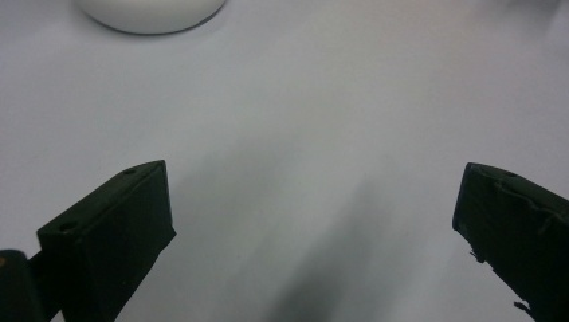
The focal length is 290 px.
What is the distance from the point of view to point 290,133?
0.178 m

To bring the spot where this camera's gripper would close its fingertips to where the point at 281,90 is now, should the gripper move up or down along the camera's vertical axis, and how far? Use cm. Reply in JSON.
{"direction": "up", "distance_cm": 5.5}

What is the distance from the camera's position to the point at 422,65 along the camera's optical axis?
21.7 cm

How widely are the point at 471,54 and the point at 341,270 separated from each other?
7.95 inches

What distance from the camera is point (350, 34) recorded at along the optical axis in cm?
22.9

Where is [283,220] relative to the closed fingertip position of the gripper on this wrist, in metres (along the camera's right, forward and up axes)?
(-0.010, 0.038, -0.023)

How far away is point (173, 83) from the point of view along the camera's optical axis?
0.190m

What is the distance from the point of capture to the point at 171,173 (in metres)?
0.159

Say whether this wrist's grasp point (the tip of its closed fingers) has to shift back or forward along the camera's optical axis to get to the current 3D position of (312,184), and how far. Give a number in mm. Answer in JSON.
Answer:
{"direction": "forward", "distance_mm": 49}

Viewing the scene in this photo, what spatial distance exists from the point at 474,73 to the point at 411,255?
15.6 centimetres

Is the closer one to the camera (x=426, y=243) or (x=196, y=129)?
(x=426, y=243)

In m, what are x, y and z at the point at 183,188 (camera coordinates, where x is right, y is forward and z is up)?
(-0.054, 0.156, -0.015)

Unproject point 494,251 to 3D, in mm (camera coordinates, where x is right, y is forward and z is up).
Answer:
(54, 74, -23)

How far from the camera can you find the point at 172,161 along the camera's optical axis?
16.3 cm

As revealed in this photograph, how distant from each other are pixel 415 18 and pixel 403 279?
0.214 meters

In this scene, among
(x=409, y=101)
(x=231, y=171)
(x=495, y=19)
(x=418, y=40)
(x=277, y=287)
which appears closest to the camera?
(x=277, y=287)

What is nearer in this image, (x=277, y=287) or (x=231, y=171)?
(x=277, y=287)

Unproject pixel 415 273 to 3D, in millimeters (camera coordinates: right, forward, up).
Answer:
(65, 144, -56)

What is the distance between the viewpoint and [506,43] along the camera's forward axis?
0.781 feet

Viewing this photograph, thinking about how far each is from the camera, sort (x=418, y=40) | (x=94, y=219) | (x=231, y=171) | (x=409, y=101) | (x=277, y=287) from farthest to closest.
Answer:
(x=418, y=40) → (x=409, y=101) → (x=231, y=171) → (x=277, y=287) → (x=94, y=219)

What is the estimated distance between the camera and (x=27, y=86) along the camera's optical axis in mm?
180

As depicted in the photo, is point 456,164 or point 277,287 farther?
point 456,164

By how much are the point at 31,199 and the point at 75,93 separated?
0.231 ft

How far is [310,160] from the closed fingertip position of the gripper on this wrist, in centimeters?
5.7

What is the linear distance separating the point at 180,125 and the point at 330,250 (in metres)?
0.112

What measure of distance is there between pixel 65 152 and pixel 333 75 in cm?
17.1

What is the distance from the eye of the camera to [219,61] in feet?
0.666
